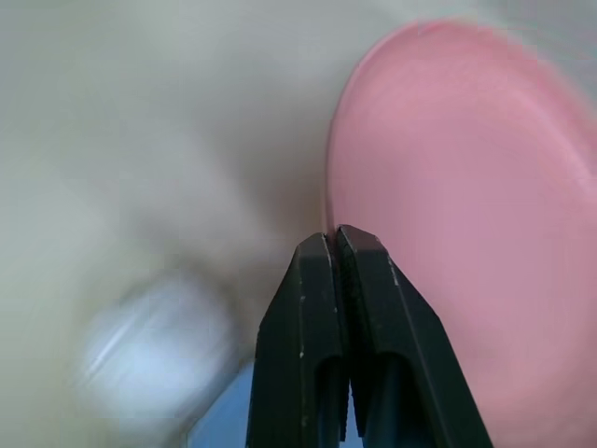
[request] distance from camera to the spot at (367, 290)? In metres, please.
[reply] 0.067m
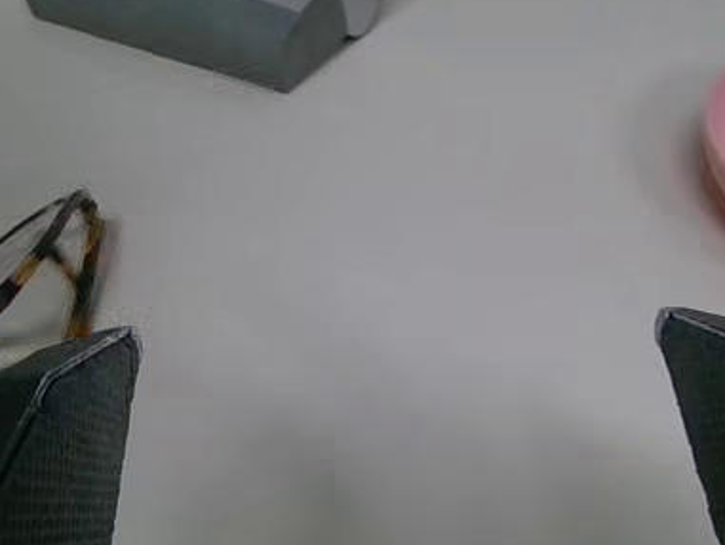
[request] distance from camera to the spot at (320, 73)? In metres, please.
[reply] 0.334m
